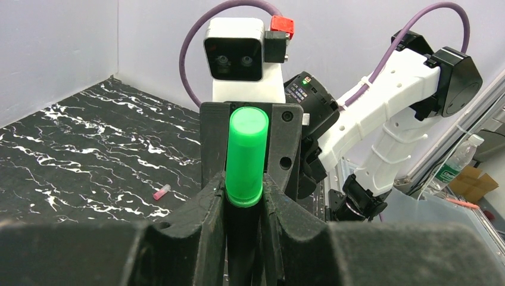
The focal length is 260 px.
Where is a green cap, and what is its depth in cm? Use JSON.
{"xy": [248, 134], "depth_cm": 9.6}
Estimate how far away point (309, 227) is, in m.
0.072
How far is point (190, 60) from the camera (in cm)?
78.8
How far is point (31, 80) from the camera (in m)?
0.571
